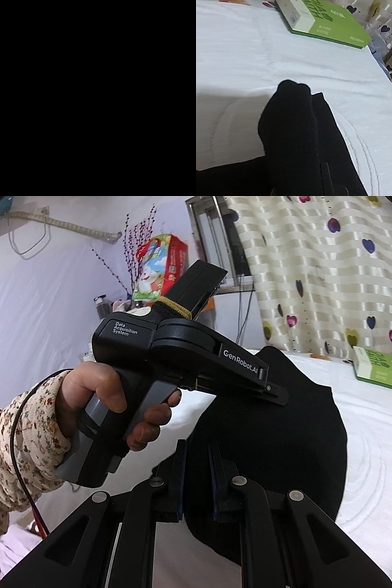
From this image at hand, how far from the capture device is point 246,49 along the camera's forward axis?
312mm

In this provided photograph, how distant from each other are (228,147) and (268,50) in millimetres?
191

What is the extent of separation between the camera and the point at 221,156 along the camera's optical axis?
0.634ft

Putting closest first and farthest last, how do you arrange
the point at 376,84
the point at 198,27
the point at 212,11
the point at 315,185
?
the point at 315,185, the point at 198,27, the point at 212,11, the point at 376,84

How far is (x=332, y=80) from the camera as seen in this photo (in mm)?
369

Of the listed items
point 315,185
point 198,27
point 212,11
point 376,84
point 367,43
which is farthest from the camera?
point 367,43

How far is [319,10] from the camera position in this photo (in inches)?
17.41

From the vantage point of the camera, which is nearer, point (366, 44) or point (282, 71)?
point (282, 71)

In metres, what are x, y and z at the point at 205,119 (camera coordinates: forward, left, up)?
(0.210, 0.099, -0.022)

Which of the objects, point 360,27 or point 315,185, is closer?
point 315,185

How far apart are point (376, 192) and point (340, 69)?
252 mm

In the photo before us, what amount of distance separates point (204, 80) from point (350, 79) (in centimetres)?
28.3

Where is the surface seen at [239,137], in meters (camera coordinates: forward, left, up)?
(0.217, 0.061, -0.044)

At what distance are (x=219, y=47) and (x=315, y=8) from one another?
0.26m

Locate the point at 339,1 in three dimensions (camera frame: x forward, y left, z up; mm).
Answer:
(666, -159, 357)

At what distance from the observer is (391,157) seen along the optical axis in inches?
12.54

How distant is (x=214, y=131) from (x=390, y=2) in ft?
2.57

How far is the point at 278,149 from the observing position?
0.321 ft

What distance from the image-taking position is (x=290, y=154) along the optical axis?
0.309 ft

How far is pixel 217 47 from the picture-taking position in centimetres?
28.7

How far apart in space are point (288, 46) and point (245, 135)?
21.0cm

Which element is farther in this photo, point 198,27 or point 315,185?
point 198,27

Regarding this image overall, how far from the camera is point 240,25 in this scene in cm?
34.6
